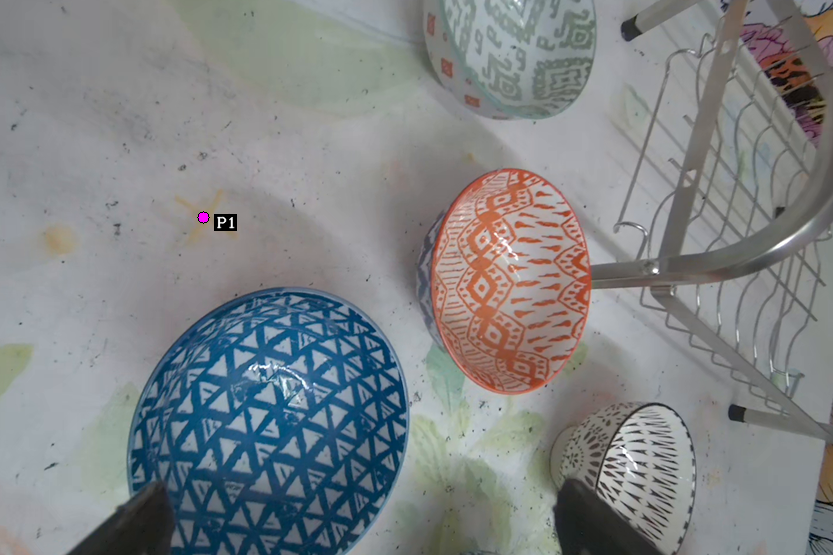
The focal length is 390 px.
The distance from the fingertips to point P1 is 16.0 cm.
